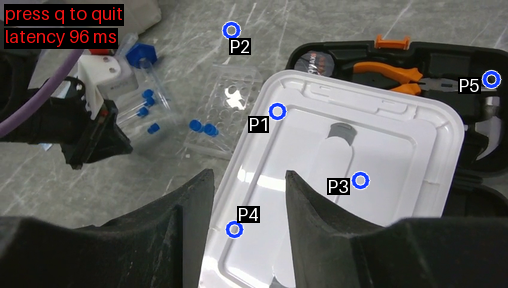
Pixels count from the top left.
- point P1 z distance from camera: 32.5cm.
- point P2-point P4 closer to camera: Point P4.
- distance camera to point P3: 27.6cm.
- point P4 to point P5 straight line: 33.3cm.
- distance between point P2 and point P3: 33.0cm.
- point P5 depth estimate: 28.4cm.
